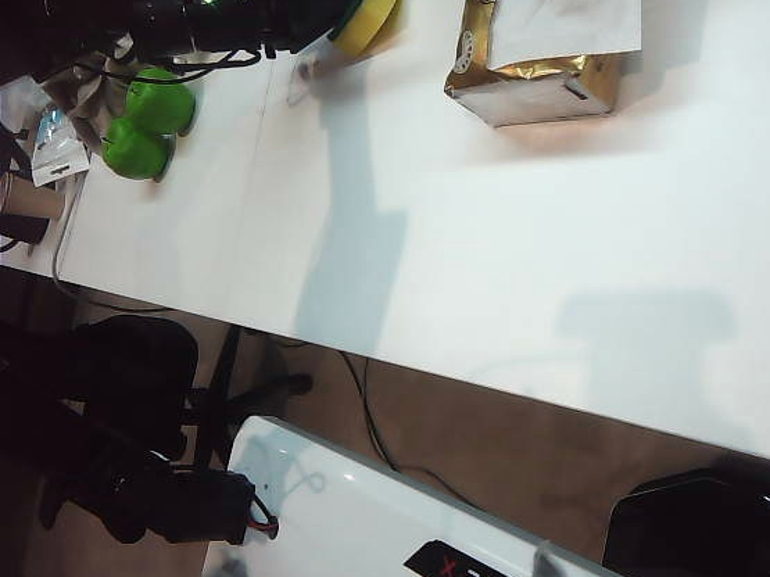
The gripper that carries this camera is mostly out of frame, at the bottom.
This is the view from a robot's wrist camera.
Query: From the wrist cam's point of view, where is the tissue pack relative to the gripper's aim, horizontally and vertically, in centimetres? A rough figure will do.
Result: Right: 7 centimeters and up: 1 centimeter.
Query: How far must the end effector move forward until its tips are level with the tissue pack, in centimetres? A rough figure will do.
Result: About 31 centimeters.
